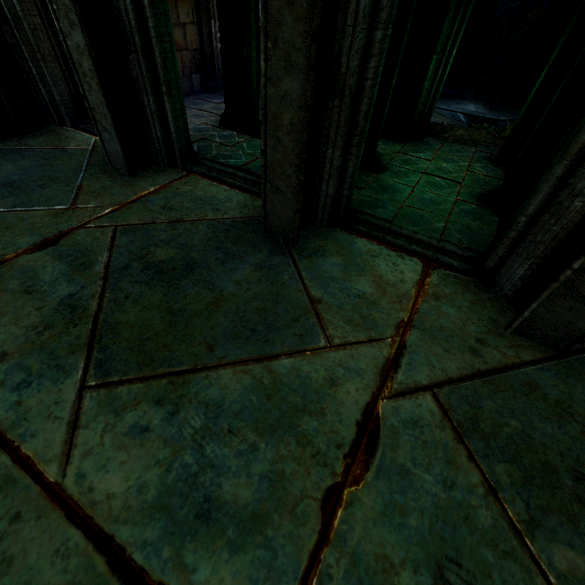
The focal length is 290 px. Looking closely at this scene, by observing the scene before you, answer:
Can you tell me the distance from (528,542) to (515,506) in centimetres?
19

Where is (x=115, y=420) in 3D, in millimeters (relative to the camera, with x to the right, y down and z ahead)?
(-1374, 997, 2271)

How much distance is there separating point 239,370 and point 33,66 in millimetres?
7265

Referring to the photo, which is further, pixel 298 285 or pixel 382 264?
pixel 382 264

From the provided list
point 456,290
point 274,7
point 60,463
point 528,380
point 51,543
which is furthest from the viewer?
point 456,290

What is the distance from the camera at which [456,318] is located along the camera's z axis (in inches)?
129

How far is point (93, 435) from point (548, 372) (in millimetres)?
4063

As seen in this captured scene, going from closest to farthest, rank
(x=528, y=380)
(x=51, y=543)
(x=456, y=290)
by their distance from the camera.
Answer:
(x=51, y=543) → (x=528, y=380) → (x=456, y=290)

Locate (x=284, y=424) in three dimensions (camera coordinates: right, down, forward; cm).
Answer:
(-6, 106, 234)

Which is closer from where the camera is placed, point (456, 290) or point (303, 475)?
point (303, 475)

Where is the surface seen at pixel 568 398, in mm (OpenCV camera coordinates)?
(2523, 975, 2678)

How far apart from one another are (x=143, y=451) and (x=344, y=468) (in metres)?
1.48

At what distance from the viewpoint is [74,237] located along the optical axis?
377 cm

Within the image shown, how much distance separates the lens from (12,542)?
1.76m

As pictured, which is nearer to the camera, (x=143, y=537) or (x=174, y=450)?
(x=143, y=537)

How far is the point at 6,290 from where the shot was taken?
3.09 meters

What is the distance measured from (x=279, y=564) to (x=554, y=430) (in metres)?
2.44

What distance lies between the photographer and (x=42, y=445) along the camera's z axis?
2119 millimetres

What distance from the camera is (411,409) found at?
250cm

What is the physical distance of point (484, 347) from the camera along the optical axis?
9.89ft

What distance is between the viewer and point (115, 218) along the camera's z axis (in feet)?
13.5

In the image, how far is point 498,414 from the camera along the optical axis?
2.53 metres

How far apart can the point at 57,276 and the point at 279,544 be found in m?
3.42
